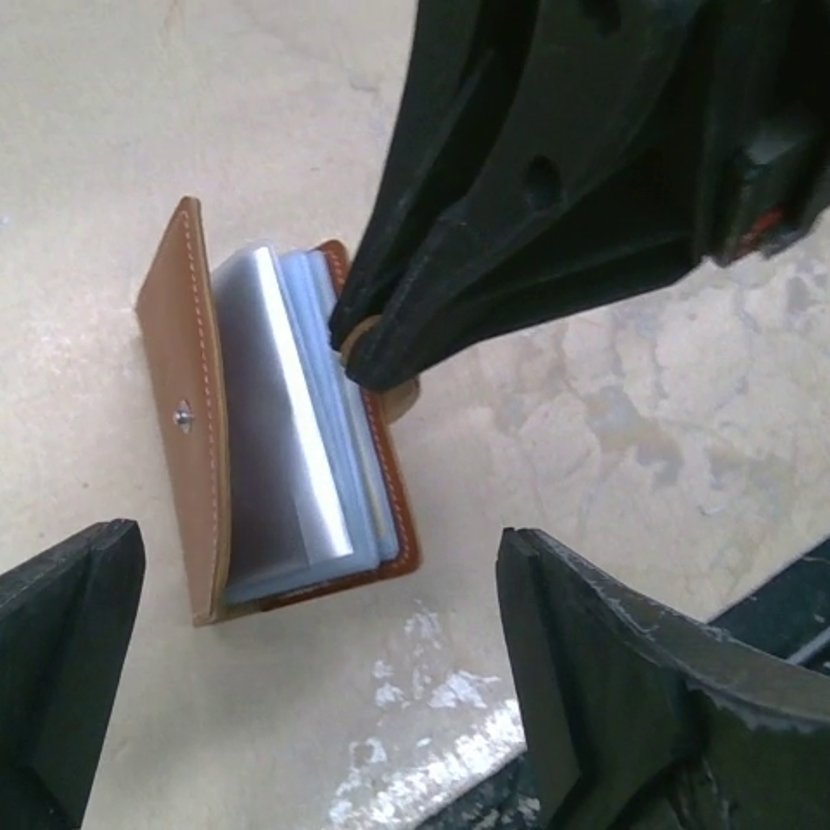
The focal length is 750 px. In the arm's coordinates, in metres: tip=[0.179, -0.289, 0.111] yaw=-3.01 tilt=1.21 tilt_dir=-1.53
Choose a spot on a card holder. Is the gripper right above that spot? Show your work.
Card holder: at (298, 531)
Where the gripper would land: (274, 584)
Offset right in the image ≈ 0.004 m
Offset up in the image ≈ 0.013 m
Image right, in the arm's axes = (cos(yaw), sin(yaw)) = (cos(-3.01), sin(-3.01)) = (-0.991, -0.131)
Image up, in the arm's axes = (-sin(yaw), cos(yaw)) = (0.131, -0.991)
Move = offset right × image right + offset up × image up = 0.004 × (-0.991, -0.131) + 0.013 × (0.131, -0.991) = (-0.002, -0.013) m
Target = tip + move = (0.179, -0.289) + (-0.002, -0.013) = (0.177, -0.302) m
Length of the move = √((-0.002)² + (-0.013)²) = 0.013 m
Lined up (within 0.02 m)? 0.013 < 0.02, so yes
